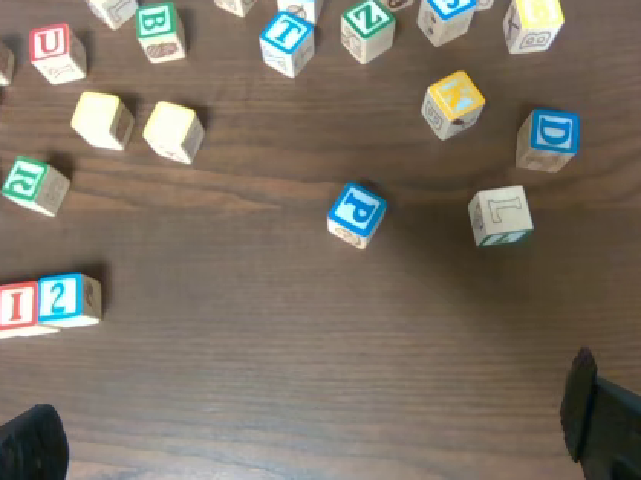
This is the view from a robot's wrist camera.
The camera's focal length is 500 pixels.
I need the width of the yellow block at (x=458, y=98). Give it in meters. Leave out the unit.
0.029
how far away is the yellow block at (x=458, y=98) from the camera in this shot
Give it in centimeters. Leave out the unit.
34.1
